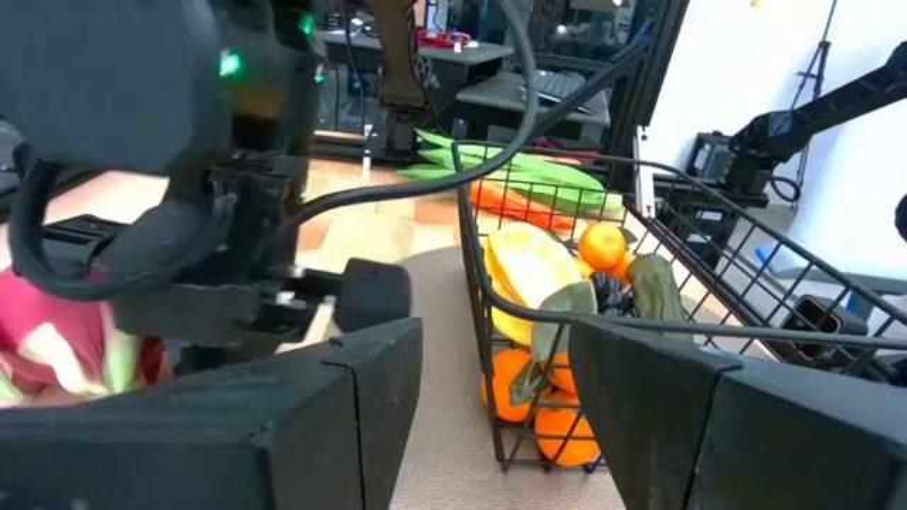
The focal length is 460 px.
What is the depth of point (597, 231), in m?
0.430
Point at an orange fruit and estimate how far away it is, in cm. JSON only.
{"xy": [603, 242], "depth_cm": 42.4}
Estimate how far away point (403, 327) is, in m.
0.097
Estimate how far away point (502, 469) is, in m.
0.268
